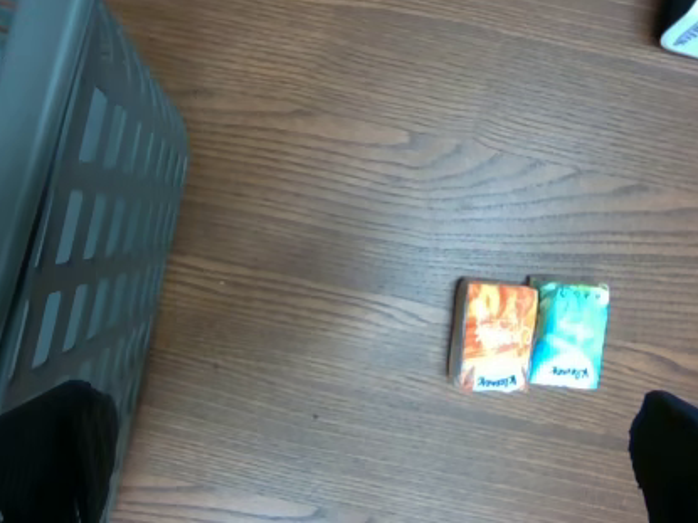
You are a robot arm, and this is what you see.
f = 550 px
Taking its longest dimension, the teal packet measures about 7.2 cm.
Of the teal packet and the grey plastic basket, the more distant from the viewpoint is the teal packet.
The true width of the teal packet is 4.9 cm.
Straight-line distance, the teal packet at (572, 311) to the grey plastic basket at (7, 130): 35.0 cm.
